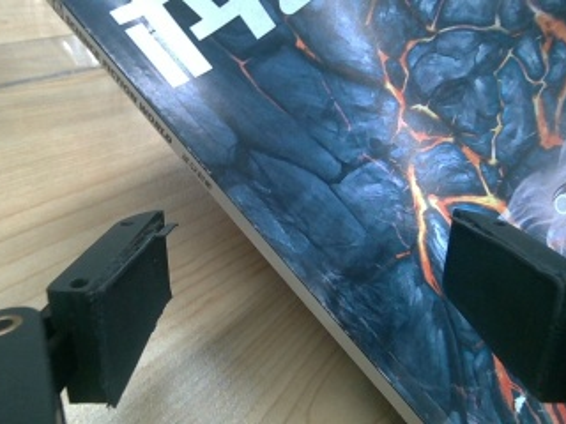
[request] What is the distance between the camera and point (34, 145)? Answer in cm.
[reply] approximately 17.9 cm
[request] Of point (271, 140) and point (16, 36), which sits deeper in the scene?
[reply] point (16, 36)
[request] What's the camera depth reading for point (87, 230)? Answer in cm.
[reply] approximately 15.7 cm
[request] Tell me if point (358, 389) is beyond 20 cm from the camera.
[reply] no
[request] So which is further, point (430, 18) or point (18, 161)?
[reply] point (18, 161)
